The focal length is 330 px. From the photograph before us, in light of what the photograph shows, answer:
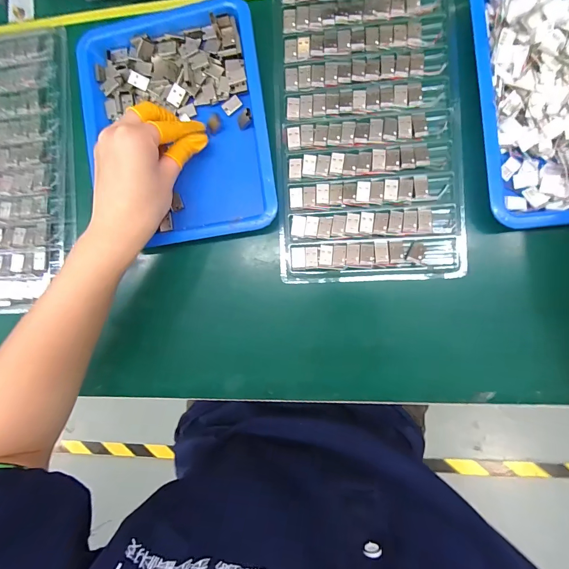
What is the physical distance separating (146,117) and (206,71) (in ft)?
0.282

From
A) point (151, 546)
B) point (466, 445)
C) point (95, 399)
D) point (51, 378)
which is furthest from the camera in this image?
point (95, 399)

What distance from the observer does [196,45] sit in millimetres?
305

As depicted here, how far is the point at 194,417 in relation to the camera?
0.468 m

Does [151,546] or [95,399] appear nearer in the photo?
[151,546]

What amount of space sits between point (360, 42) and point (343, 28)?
0.070 ft

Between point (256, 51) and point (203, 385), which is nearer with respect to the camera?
point (256, 51)

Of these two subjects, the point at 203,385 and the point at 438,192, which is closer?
the point at 438,192

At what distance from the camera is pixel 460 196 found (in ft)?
0.931

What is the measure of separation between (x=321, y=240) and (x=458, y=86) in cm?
18.5

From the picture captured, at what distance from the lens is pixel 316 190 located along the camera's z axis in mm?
300

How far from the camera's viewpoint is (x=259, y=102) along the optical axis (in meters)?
0.288

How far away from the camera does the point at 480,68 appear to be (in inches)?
10.27

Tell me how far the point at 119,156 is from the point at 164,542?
25.5cm

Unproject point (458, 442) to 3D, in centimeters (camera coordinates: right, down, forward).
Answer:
(53.5, 48.2, 102.0)

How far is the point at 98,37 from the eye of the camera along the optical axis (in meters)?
0.317

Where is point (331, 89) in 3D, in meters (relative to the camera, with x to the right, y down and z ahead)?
(0.044, -0.181, 0.296)

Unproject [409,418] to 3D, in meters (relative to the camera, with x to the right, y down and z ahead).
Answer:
(0.176, 0.187, 0.467)

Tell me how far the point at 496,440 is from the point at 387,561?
3.403 feet

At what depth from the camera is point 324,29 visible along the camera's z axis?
0.967ft

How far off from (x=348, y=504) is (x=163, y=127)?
0.316 m

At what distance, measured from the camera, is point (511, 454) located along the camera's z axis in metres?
0.990

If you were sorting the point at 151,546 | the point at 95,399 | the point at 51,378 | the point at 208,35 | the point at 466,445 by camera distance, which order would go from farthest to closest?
1. the point at 95,399
2. the point at 466,445
3. the point at 208,35
4. the point at 51,378
5. the point at 151,546
